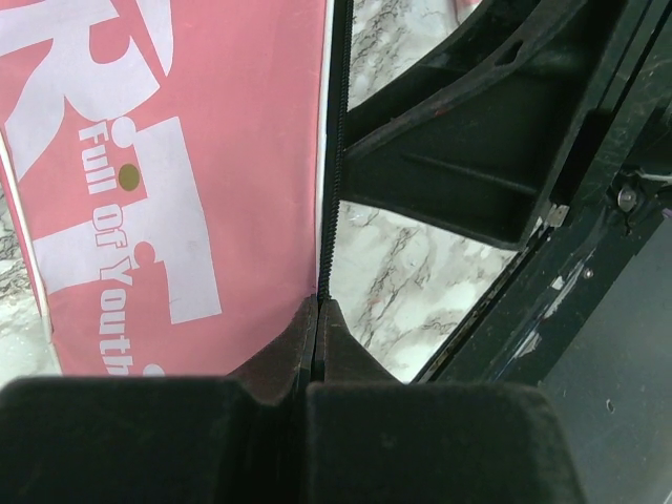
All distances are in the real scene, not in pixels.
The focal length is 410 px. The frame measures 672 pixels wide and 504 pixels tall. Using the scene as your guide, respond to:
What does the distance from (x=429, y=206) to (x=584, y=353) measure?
1.451 feet

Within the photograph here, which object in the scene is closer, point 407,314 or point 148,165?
point 148,165

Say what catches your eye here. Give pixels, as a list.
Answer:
- zipper [334, 200]

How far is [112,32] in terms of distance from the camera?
16.8 cm

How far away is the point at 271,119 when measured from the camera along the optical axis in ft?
0.485

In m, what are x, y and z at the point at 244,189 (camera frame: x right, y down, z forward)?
(-0.036, -0.026, 0.156)

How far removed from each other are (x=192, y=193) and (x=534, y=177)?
12.8 cm

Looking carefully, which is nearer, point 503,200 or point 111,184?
point 503,200

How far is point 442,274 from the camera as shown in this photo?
1.290ft

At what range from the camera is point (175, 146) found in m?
0.165

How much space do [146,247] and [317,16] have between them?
0.112 m

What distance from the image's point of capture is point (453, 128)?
13.9 cm

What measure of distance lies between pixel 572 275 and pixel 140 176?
45.8 centimetres

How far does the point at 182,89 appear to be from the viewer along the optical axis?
16.0 cm

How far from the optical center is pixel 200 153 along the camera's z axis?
161mm

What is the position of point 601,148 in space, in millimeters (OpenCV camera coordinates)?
(84, -35, 131)

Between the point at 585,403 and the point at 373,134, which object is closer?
the point at 373,134

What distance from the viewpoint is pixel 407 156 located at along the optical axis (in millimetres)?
148
